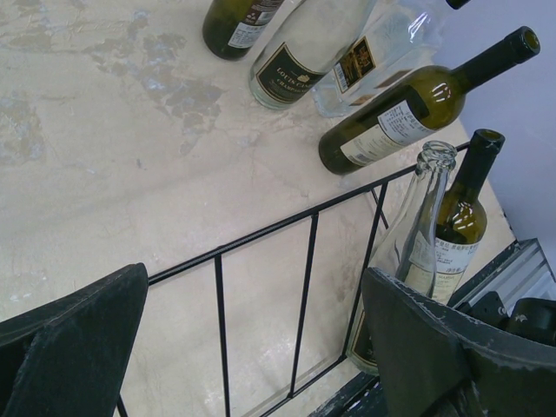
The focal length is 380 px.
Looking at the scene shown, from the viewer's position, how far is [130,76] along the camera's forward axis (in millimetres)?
461

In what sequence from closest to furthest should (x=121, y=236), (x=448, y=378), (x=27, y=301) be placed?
1. (x=448, y=378)
2. (x=27, y=301)
3. (x=121, y=236)

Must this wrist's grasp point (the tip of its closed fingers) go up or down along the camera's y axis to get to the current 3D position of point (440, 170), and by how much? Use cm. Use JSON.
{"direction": "up", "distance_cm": 5.8}

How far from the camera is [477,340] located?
7.7cm

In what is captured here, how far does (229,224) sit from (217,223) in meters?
0.02

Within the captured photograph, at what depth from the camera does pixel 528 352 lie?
0.223 feet

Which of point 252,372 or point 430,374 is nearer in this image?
point 430,374

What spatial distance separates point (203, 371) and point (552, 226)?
72.1 cm

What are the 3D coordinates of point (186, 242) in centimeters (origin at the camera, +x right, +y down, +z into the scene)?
(-11.0, 4.1, 44.6)

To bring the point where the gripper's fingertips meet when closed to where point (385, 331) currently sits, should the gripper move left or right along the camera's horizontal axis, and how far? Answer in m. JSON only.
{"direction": "right", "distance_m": 0.044}

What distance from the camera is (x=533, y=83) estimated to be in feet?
2.26

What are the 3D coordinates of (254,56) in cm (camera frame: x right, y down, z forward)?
(-3.5, -22.6, 55.9)

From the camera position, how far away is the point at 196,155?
477 mm

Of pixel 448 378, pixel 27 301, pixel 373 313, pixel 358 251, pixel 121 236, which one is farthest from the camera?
pixel 358 251

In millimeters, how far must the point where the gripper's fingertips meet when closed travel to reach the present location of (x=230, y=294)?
323

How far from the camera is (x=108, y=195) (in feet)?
1.37

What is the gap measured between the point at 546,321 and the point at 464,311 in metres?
0.14

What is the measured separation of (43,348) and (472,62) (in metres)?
0.43

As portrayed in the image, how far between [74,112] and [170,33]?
0.569 feet

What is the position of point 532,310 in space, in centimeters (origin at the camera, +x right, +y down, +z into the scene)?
(35.8, 14.4, 52.8)

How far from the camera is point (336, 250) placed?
54.6 centimetres

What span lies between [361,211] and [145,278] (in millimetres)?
478

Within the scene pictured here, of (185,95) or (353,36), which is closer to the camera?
(353,36)

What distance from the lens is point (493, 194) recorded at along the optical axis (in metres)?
0.77

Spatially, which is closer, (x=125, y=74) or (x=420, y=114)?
(x=420, y=114)

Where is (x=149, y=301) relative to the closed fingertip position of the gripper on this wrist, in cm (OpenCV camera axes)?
(-13.2, 7.8, 26.3)

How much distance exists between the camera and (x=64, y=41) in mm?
432
